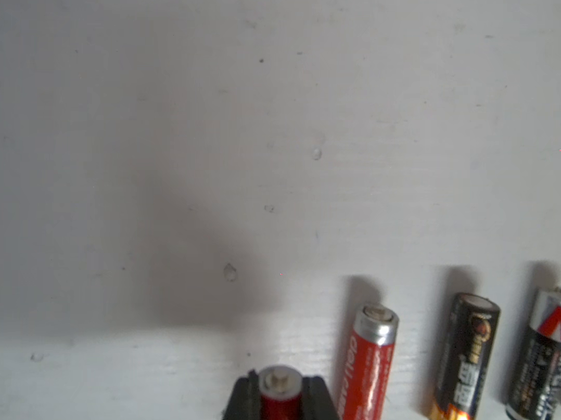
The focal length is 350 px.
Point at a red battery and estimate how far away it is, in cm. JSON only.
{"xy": [375, 327], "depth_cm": 10.9}
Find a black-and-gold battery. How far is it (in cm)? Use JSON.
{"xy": [472, 323], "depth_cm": 11.4}
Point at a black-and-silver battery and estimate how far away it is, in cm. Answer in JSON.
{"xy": [559, 306], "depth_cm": 11.8}
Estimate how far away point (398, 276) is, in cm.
12.0
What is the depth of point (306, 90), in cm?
10.6
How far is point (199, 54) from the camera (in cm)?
10.1
